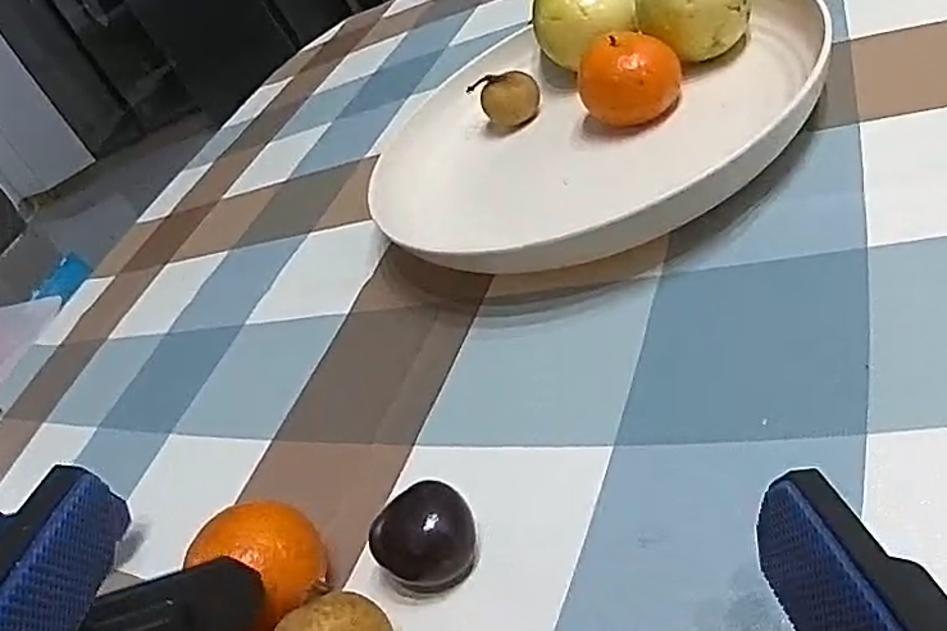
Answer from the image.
Choose which is wider in reality, the small orange at pixel (631, 75) or the small dark fruit at pixel (424, 538). Answer in JSON.
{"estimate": "small orange"}

Identify the direction, left or right, in which the small orange at pixel (631, 75) must move to be horizontally centred in the picture. Answer in JSON.
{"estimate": "left"}

To reach the small dark fruit at pixel (424, 538), does the small orange at pixel (631, 75) need to go left or right, judging by the image? Answer in JSON.
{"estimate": "left"}

How does the small dark fruit at pixel (424, 538) compare with the small orange at pixel (631, 75) in distance from the camera? Answer farther or closer. Answer in JSON.
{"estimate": "closer"}

